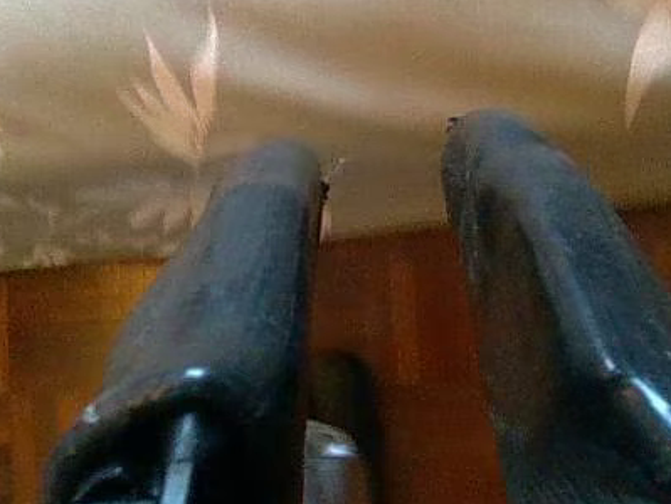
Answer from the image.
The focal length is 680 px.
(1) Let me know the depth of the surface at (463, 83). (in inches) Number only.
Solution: 12.2
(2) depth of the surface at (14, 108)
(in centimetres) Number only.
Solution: 32.2
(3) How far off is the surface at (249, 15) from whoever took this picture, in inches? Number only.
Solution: 11.5
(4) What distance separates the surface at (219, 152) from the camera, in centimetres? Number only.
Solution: 35.8
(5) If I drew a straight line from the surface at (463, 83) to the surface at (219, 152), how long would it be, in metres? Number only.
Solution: 0.134
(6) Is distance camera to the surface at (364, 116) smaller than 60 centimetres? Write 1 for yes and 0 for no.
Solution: 1
